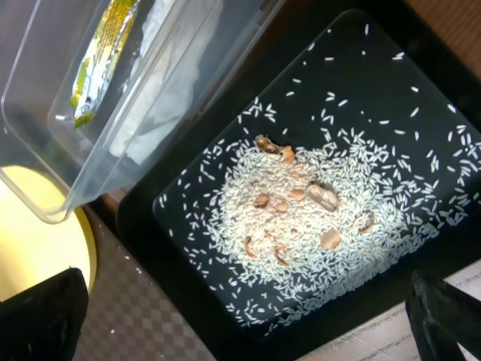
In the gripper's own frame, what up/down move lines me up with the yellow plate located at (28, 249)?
down: 16.1 cm
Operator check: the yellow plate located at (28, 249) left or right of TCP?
left
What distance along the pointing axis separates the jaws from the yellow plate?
~23.6 cm
